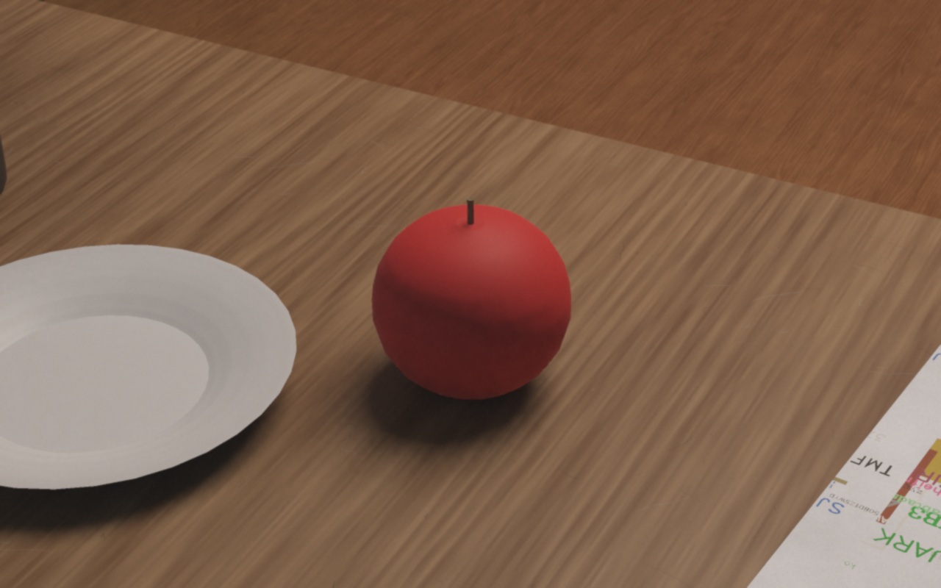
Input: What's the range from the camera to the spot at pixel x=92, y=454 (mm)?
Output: ~643 mm
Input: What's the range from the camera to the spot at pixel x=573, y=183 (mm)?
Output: ~811 mm
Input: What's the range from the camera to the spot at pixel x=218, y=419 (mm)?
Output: ~649 mm
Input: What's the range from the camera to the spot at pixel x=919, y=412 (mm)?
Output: ~654 mm
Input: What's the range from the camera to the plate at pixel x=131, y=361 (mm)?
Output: ~694 mm
